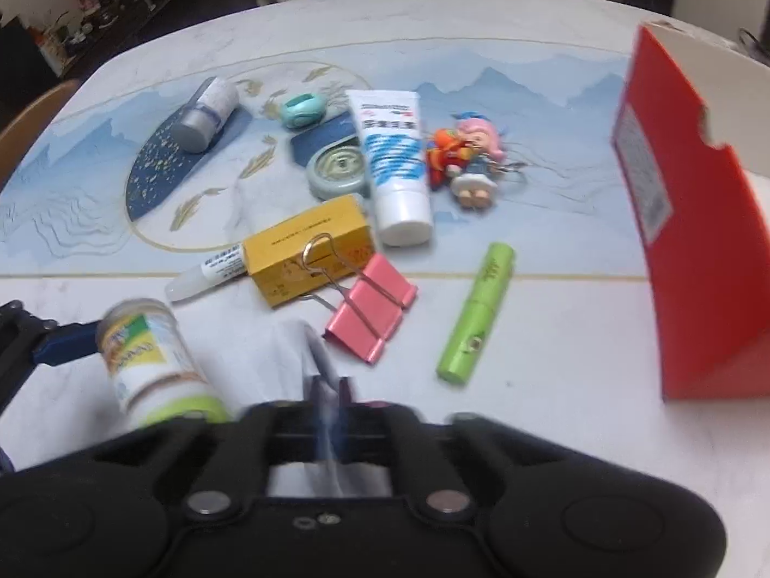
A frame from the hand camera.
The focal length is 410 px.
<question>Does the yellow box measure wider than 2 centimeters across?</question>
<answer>Yes.</answer>
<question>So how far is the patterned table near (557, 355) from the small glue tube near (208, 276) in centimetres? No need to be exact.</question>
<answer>Around 21 centimeters.</answer>
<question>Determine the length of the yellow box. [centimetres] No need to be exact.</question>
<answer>Around 7 centimeters.</answer>
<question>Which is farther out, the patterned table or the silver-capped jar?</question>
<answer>The silver-capped jar.</answer>
